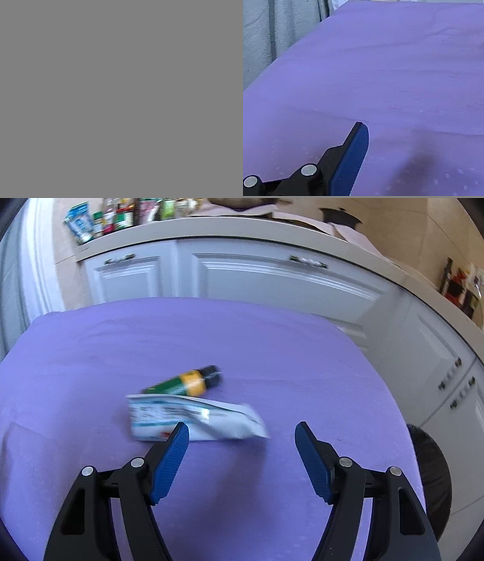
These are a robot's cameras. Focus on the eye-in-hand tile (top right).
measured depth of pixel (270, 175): 0.194 m
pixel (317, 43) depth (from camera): 0.368 m
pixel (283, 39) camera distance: 0.409 m
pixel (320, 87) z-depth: 0.274 m
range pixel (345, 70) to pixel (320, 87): 0.040 m
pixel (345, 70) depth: 0.286 m
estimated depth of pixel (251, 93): 0.315 m
